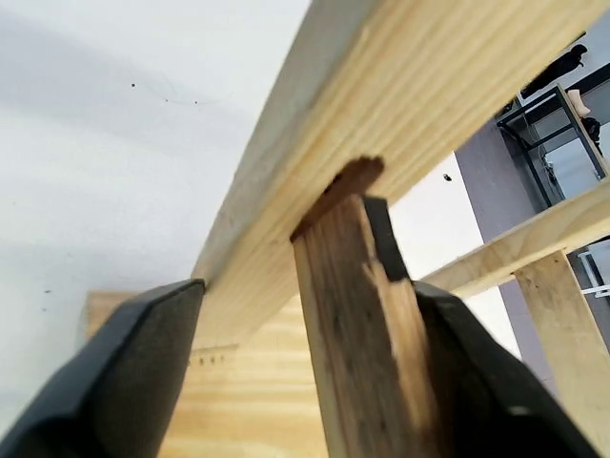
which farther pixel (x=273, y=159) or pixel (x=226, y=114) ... pixel (x=226, y=114)
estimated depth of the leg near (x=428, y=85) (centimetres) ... 5
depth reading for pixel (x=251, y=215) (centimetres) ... 7
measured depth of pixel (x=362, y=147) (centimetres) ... 6
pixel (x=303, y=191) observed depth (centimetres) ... 7
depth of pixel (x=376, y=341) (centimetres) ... 6
